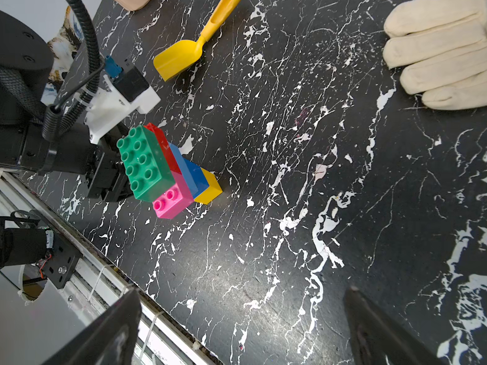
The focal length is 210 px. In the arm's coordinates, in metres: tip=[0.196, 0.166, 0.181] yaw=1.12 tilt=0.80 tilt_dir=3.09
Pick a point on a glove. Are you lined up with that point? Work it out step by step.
Glove: at (476, 58)
Where the gripper would land if lowered straight down: (298, 264)
Offset right in the picture ~ 0.194 m
Offset up in the picture ~ 0.198 m
Picture right, in the arm's axes = (cos(yaw), sin(yaw)) = (cos(1.12), sin(1.12)) = (0.436, 0.900)
Picture up, in the arm's axes = (-sin(yaw), cos(yaw)) = (-0.900, 0.436)
Move = offset right * picture right + offset up * picture up = 0.194 * (0.436, 0.900) + 0.198 * (-0.900, 0.436) = (-0.094, 0.261) m
Target = tip + move = (0.196, 0.166) + (-0.094, 0.261) = (0.102, 0.427) m
Distance to move = sqrt((-0.094)**2 + 0.261**2) = 0.277 m
Lined up (within 0.02 m)? 0.277 >= 0.02, so no
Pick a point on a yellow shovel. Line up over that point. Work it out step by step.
Yellow shovel: at (181, 54)
Where the gripper would land if lowered straight down: (298, 264)
Offset right in the picture ~ -0.181 m
Offset up in the picture ~ 0.323 m
Picture right, in the arm's axes = (cos(yaw), sin(yaw)) = (cos(1.12), sin(1.12)) = (0.436, 0.900)
Picture up, in the arm's axes = (-sin(yaw), cos(yaw)) = (-0.900, 0.436)
Move = offset right * picture right + offset up * picture up = -0.181 * (0.436, 0.900) + 0.323 * (-0.900, 0.436) = (-0.370, -0.022) m
Target = tip + move = (0.196, 0.166) + (-0.370, -0.022) = (-0.174, 0.144) m
Distance to move = sqrt((-0.370)**2 + (-0.022)**2) = 0.371 m
Lined up before the move (within 0.02 m)? 0.371 >= 0.02, so no
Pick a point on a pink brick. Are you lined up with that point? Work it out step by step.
Pink brick: at (175, 199)
Where the gripper would land if lowered straight down: (298, 264)
Offset right in the picture ~ -0.090 m
Offset up in the picture ~ 0.059 m
Picture right, in the arm's axes = (cos(yaw), sin(yaw)) = (cos(1.12), sin(1.12)) = (0.436, 0.900)
Picture up, in the arm's axes = (-sin(yaw), cos(yaw)) = (-0.900, 0.436)
Move = offset right * picture right + offset up * picture up = -0.090 * (0.436, 0.900) + 0.059 * (-0.900, 0.436) = (-0.092, -0.055) m
Target = tip + move = (0.196, 0.166) + (-0.092, -0.055) = (0.104, 0.111) m
Distance to move = sqrt((-0.092)**2 + (-0.055)**2) = 0.107 m
Lined up (within 0.02 m)? 0.107 >= 0.02, so no
